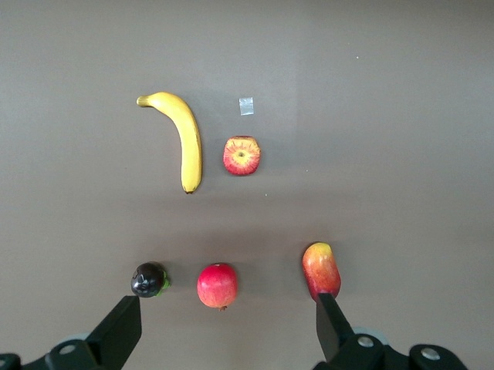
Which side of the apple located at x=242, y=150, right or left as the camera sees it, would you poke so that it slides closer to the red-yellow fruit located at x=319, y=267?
left
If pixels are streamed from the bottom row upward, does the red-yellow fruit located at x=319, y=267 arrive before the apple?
yes
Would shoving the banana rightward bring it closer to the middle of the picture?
yes
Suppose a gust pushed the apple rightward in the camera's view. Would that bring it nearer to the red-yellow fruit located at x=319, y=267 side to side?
yes
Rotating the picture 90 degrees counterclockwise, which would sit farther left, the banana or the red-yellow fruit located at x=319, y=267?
the banana
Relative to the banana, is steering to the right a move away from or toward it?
away from
